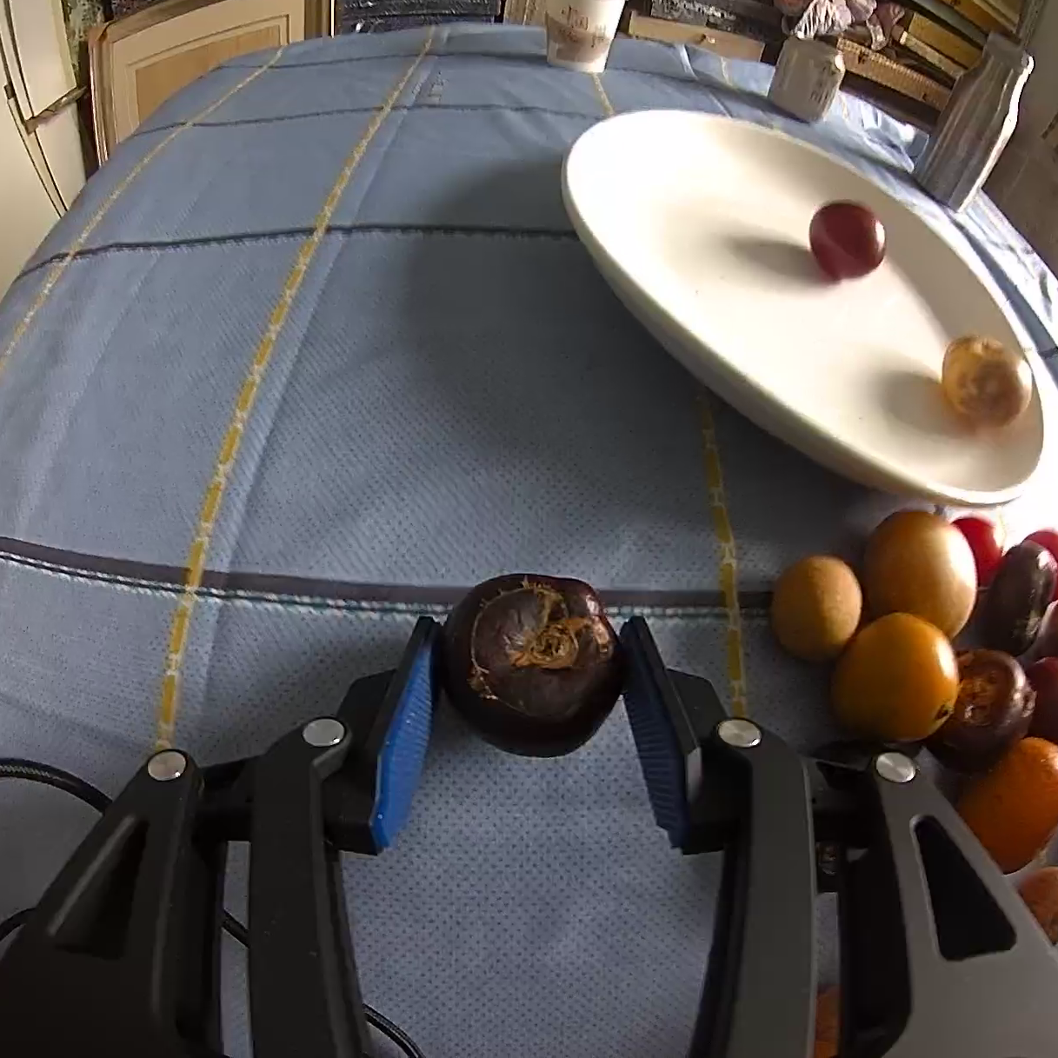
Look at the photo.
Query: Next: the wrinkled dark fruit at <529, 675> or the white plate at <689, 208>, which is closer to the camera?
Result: The wrinkled dark fruit, it seems.
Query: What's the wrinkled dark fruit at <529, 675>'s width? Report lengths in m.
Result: Best guess: 0.03 m.
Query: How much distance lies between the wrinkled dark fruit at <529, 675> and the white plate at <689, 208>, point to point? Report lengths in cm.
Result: Around 23 cm.
